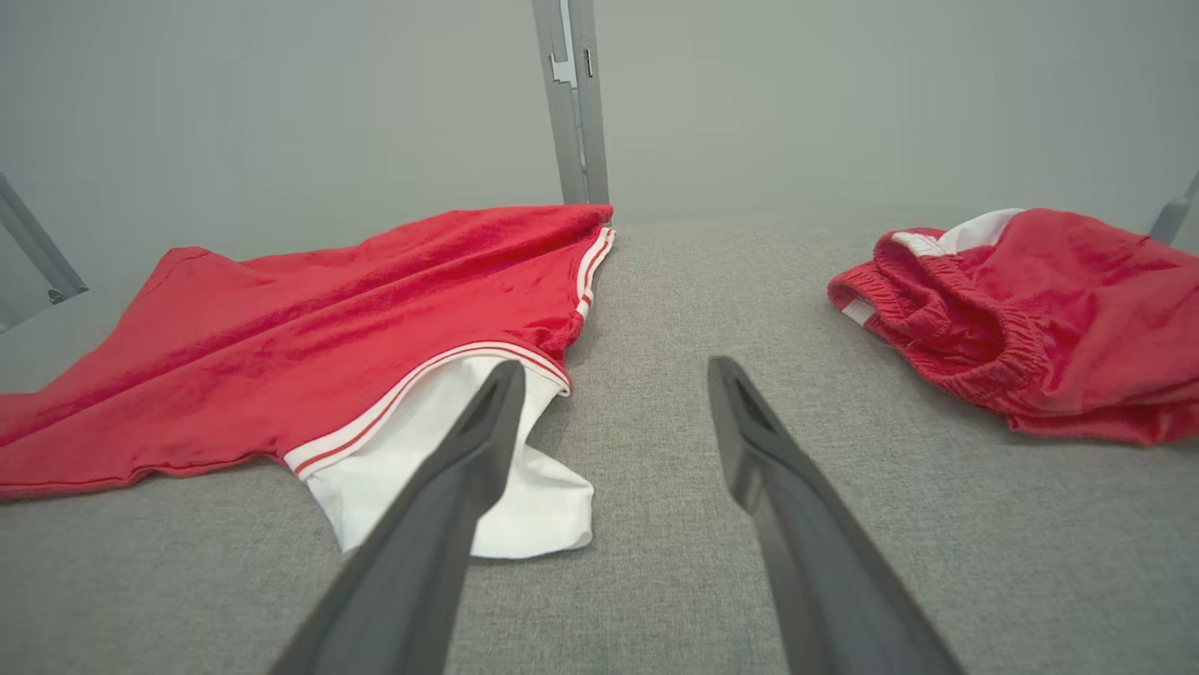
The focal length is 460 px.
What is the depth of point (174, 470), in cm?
23.5
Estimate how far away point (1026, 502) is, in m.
0.19
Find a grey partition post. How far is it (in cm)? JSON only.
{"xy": [581, 176], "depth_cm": 74.1}
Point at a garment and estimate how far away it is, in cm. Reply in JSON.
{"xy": [1034, 282], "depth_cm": 24.3}
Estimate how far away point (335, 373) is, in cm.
28.2
